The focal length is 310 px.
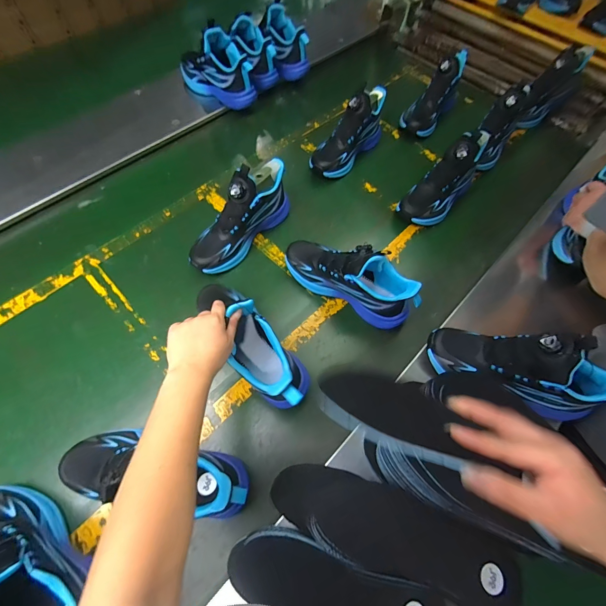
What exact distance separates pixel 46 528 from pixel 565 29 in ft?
6.678

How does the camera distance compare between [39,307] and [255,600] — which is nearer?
[255,600]

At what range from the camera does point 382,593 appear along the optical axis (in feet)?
1.199

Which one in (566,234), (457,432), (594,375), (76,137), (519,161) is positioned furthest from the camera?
(519,161)

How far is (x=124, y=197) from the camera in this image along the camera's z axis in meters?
0.751

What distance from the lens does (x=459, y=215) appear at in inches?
31.67

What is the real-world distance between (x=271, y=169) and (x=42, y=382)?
0.565m

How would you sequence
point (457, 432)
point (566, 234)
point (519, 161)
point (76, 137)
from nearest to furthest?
point (457, 432) → point (566, 234) → point (76, 137) → point (519, 161)

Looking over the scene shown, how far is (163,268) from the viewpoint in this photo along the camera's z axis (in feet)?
2.138

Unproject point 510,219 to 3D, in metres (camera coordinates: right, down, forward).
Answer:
(0.554, -0.224, 0.841)

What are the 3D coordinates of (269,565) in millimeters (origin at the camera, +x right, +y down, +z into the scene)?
(-40, 313, 375)

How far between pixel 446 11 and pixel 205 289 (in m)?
1.491

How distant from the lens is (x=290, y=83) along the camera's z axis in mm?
964

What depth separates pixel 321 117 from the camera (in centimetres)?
94.1

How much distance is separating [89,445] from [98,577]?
0.288m

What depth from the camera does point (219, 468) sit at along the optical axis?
0.405 meters

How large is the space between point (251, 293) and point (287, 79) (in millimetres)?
724

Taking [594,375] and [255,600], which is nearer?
[255,600]

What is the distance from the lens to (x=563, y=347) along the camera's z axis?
0.419 meters

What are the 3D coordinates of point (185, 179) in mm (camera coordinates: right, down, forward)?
(-299, -314, 801)

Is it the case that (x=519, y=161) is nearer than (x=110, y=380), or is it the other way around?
(x=110, y=380)

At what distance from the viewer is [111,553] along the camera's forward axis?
21.6 centimetres

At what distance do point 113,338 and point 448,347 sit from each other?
0.589m
